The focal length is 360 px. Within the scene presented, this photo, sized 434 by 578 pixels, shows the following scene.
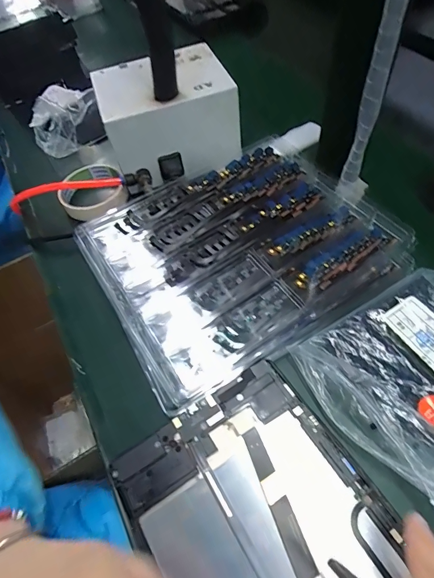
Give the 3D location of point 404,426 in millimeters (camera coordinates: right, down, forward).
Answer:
(137, 101, 264)

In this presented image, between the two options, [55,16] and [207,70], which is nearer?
[207,70]

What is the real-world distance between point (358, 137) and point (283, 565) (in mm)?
365

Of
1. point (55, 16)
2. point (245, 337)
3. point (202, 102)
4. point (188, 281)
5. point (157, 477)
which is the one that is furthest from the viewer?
point (55, 16)

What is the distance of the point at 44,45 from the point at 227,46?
0.376 m

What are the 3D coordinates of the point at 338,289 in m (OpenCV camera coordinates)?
(0.111, 0.001, 0.332)

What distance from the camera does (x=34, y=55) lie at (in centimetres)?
68.5

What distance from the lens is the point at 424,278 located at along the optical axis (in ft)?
1.148

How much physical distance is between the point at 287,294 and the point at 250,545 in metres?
0.193

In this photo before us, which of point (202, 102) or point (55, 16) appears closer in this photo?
point (202, 102)

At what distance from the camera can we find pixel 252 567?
227 millimetres

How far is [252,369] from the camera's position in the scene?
0.979 feet

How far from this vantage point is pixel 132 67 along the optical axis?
45.9cm

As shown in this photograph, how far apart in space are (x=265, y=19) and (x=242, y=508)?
0.930 meters

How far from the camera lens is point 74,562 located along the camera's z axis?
161mm

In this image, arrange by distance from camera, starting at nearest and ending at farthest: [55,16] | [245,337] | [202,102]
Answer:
[245,337], [202,102], [55,16]

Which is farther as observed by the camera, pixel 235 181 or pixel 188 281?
pixel 235 181

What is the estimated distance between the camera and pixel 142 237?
377mm

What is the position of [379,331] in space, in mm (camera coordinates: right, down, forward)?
(143, 37, 319)

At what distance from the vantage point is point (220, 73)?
0.425 m

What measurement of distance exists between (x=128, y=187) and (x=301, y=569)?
0.412 meters

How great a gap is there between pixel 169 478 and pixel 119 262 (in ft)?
0.684

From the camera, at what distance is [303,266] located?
0.343 m
